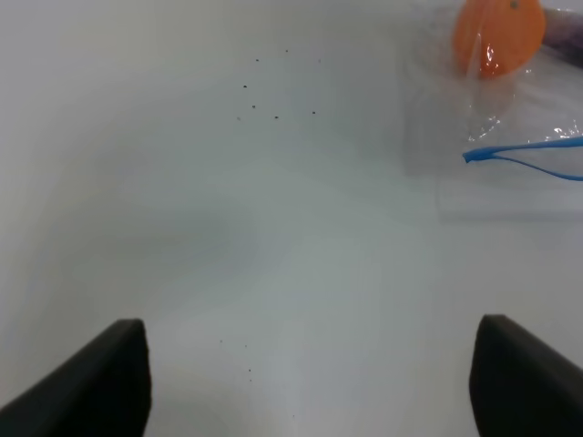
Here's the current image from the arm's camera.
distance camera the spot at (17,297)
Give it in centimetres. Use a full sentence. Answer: The camera sees the spot at (17,297) at a depth of 38.3 centimetres.
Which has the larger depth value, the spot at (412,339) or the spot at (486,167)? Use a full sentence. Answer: Comparing how far the spot at (412,339) and the spot at (486,167) are from the camera, the farther is the spot at (486,167).
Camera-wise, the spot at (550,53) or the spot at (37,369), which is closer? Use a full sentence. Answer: Between the spot at (550,53) and the spot at (37,369), the one closer to the camera is the spot at (37,369).
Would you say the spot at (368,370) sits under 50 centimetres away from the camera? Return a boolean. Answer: true
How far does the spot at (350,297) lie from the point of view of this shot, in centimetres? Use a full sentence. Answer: The estimated depth of the spot at (350,297) from the camera is 37.7 centimetres.
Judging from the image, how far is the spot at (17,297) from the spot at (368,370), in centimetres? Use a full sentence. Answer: The direct distance between the spot at (17,297) and the spot at (368,370) works out to 24.2 centimetres.
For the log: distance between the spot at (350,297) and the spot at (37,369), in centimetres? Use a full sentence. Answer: A string stretched from the spot at (350,297) to the spot at (37,369) would measure 20.5 centimetres.
